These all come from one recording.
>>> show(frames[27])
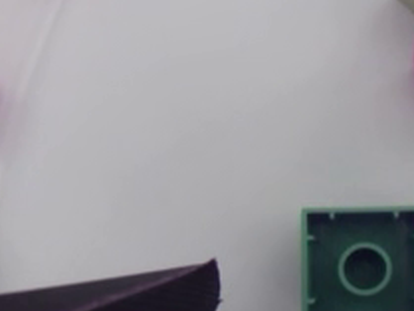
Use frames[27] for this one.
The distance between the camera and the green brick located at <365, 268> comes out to 11 cm.
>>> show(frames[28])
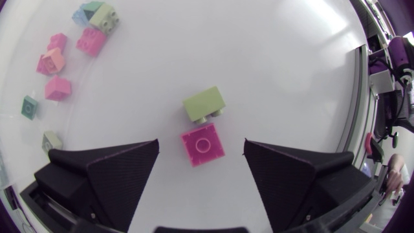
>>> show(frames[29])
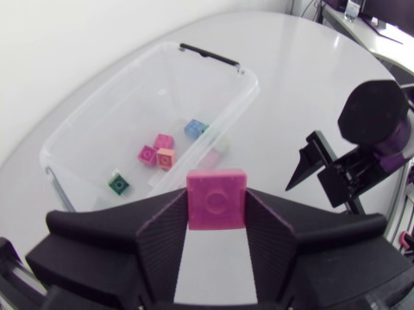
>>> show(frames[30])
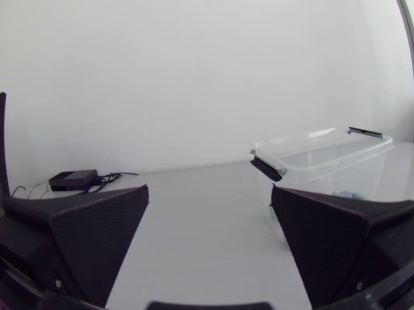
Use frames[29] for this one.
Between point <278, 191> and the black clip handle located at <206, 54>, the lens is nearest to the black clip handle located at <206, 54>.
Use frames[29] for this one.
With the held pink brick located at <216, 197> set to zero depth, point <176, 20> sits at 50 cm.
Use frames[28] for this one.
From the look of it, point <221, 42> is 16 cm from the camera.
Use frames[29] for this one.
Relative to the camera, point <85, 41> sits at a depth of 44 cm.
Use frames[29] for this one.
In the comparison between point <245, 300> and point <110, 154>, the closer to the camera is point <245, 300>.
